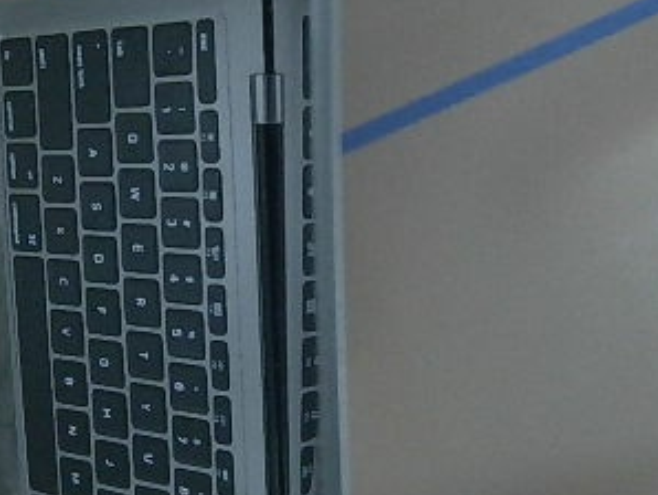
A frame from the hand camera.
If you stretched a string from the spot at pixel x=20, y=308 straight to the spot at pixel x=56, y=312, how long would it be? about 2.0 cm
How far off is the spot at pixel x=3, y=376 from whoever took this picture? about 38.6 cm
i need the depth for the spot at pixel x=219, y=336 about 32.3 cm
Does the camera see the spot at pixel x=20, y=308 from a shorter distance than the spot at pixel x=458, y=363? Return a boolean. true
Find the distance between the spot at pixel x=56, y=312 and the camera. about 36.3 cm
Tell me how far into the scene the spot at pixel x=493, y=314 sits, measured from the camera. about 50.3 cm
